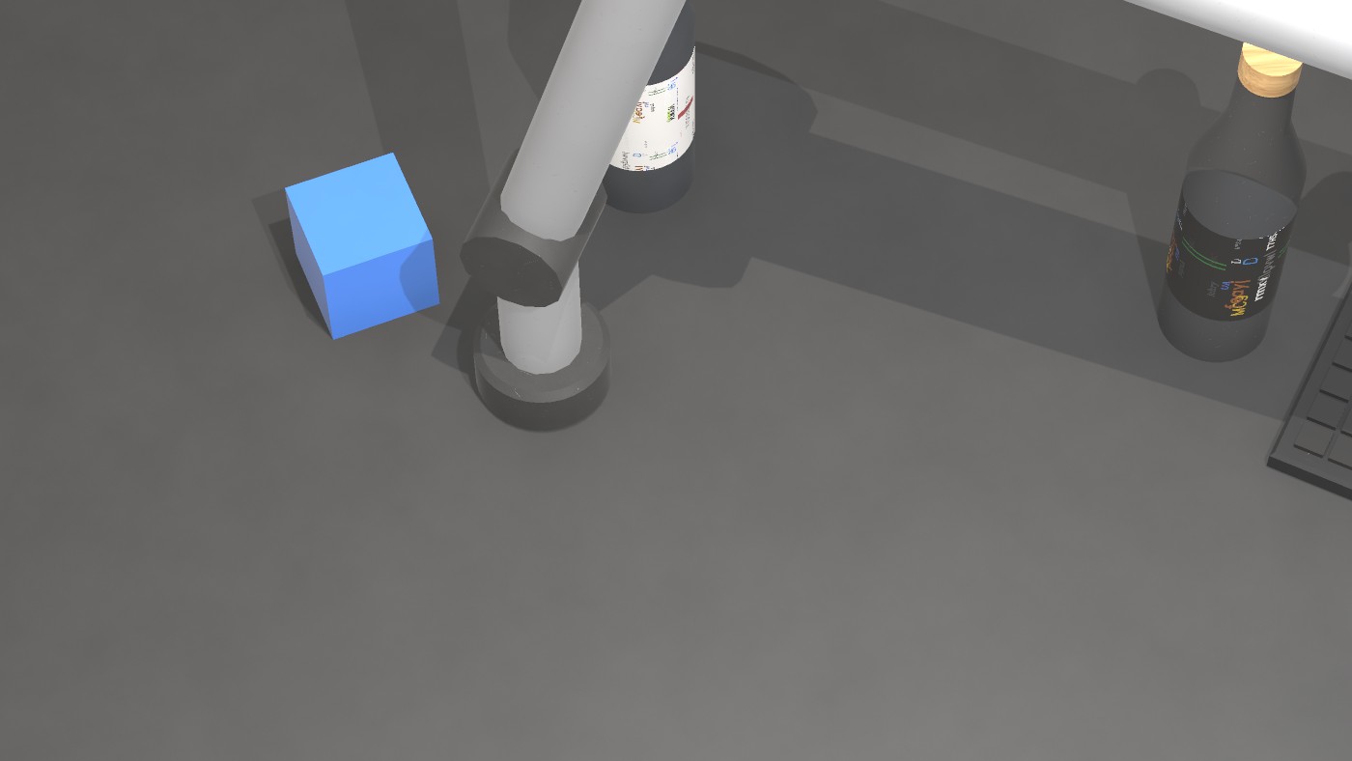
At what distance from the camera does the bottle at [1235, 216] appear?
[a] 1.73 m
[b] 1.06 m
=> a
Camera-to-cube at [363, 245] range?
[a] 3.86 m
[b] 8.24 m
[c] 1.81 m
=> c
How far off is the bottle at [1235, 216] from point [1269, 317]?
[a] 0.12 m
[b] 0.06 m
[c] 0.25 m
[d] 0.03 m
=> a
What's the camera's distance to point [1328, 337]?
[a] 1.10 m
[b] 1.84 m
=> b
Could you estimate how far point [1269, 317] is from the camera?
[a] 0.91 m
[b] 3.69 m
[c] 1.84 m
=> c
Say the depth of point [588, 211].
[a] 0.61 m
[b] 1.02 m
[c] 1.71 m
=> c
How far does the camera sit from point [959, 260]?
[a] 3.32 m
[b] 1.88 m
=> b
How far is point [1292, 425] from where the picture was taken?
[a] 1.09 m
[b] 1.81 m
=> b
